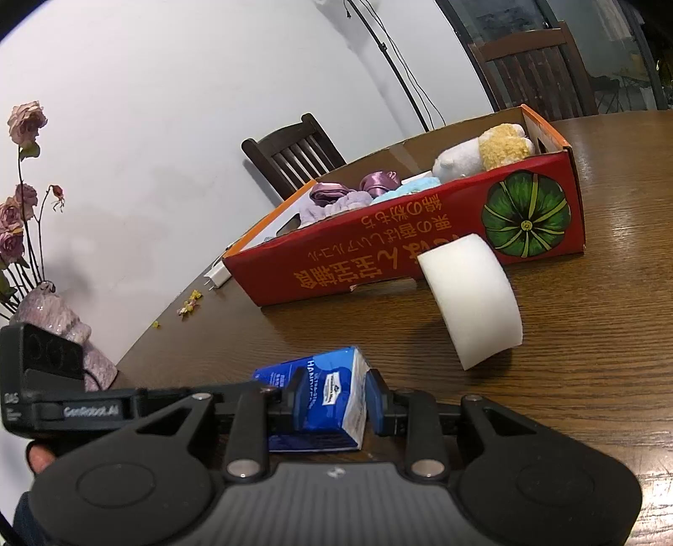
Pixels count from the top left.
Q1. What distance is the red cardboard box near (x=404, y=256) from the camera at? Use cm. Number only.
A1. 22.0

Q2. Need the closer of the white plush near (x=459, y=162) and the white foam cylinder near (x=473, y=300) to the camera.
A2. white foam cylinder

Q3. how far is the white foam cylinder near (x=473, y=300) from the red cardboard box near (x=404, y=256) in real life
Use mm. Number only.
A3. 110

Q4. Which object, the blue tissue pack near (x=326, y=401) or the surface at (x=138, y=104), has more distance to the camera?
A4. surface at (x=138, y=104)

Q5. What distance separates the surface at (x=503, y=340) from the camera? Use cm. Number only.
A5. 12.2

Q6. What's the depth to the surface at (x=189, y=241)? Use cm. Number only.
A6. 73.5

